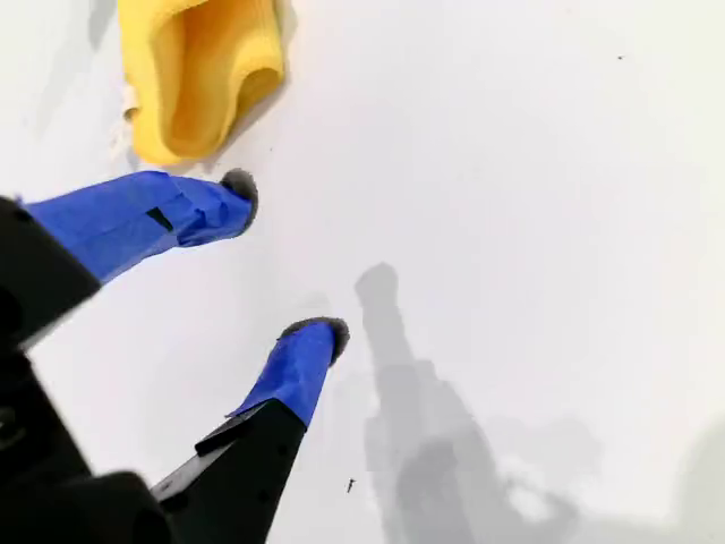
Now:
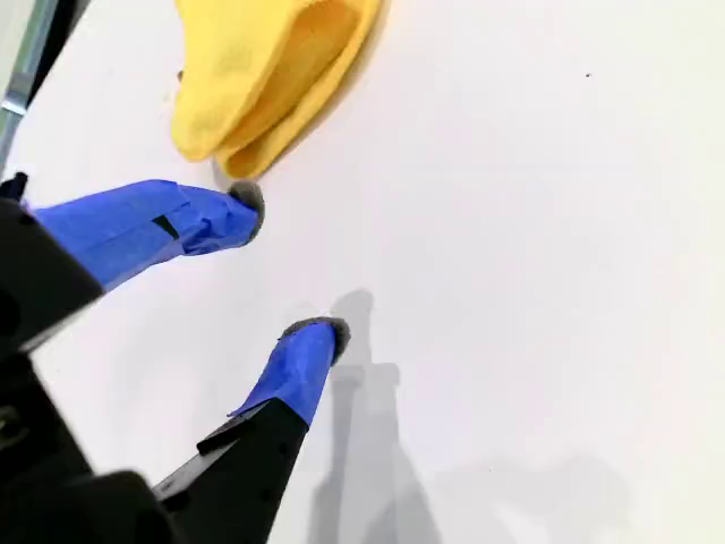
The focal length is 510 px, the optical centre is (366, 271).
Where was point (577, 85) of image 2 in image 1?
[610, 68]
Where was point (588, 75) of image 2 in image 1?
[620, 56]
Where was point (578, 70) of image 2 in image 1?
[608, 53]
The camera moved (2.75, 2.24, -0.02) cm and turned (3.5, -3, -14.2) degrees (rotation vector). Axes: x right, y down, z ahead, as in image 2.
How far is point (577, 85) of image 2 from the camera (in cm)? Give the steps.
In image 1: (610, 68)
Lens distortion: small
With the camera's turn undone = (610, 68) rotated by (-3.5, 3, 14.2) degrees = (678, 167)
Disparity in x = 678 - 577 = 101 px
Pixels from centre = 678 - 366 = 312 px
Depth = (focal length × move right - pixels from centre × move ahead) / disparity = (510 × 2.75 - 312 × (-0.02)) / 101 = (1402.5 - (-6.24)) / 101 = 1408.74 / 101 = 13.9 cm
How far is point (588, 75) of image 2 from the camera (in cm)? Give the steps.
In image 1: (620, 56)
Lens distortion: small
With the camera's turn undone = (620, 56) rotated by (-3.5, 3, 14.2) degrees = (691, 158)
Disparity in x = 691 - 588 = 103 px
Pixels from centre = 691 - 366 = 325 px
Depth = (focal length × move right - pixels from centre × move ahead) / disparity = (510 × 2.75 - 325 × (-0.02)) / 103 = (1402.5 - (-6.5)) / 103 = 1409 / 103 = 13.7 cm
